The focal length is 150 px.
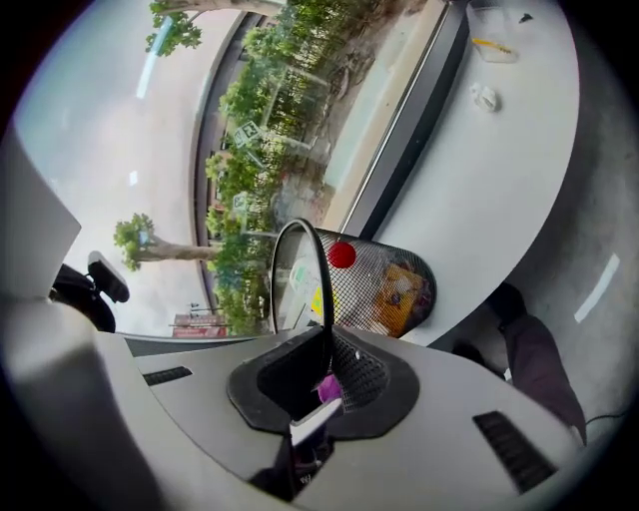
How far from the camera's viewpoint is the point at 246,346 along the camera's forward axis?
0.071 meters

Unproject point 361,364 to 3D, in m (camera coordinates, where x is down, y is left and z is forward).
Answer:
(0.059, -0.020, 0.070)

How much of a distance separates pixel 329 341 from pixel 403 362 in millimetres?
53

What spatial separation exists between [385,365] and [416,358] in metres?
0.017

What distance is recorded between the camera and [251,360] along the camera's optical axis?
61mm

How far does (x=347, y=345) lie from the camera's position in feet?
0.268

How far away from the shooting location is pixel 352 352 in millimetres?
78

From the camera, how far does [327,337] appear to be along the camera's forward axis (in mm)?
98

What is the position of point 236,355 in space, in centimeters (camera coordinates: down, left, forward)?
(5.1, 4.5, 6.2)

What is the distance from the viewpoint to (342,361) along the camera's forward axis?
0.084 m

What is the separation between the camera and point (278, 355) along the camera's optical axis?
0.067m

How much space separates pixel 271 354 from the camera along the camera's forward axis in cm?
6.7

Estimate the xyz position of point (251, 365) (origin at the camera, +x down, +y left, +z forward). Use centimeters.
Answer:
(5.1, 3.4, 5.8)

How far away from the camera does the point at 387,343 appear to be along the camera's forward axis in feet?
0.245
